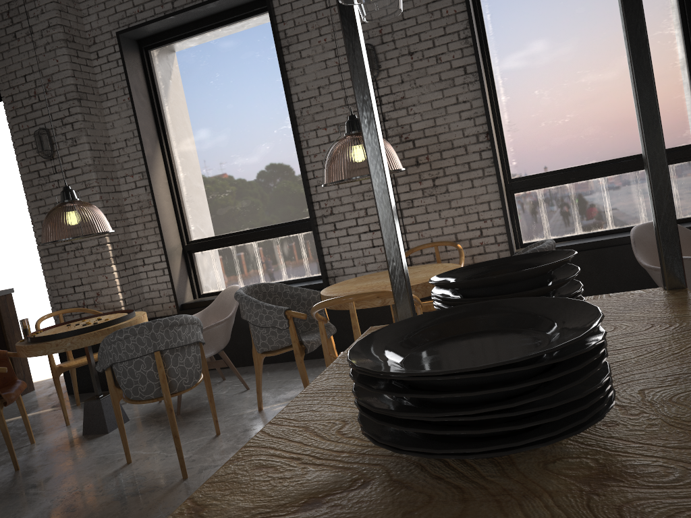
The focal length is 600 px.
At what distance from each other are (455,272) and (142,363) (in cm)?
270

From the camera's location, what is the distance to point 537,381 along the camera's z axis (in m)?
0.59

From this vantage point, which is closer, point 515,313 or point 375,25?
point 515,313

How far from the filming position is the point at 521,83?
493 cm

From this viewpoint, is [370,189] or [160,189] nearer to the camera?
[370,189]

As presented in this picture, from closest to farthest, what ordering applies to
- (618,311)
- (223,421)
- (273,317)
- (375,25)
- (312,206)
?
(618,311), (273,317), (223,421), (375,25), (312,206)

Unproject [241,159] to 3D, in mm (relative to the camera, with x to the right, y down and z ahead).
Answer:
(-1007, -849, 5818)

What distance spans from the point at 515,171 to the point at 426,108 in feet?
3.06

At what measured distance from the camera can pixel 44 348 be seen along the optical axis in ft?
13.5

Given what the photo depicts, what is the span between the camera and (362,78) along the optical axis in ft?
4.50

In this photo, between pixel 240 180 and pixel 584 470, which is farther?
pixel 240 180

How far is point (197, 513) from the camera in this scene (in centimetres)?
66

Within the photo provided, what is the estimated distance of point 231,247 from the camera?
5979mm

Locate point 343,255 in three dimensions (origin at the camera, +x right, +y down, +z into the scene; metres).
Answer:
(-0.02, 0.08, 5.30)

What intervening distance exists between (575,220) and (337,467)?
467cm

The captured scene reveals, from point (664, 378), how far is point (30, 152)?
244 inches

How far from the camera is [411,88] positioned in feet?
16.2

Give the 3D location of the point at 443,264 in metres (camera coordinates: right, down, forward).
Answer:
(0.67, 0.12, 4.09)

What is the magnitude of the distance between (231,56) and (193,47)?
1.42 feet

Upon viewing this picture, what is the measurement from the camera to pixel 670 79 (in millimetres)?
4594

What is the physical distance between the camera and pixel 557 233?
500cm

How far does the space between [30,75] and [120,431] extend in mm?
3734

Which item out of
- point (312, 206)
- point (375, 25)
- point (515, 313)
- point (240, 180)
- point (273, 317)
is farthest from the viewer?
point (240, 180)
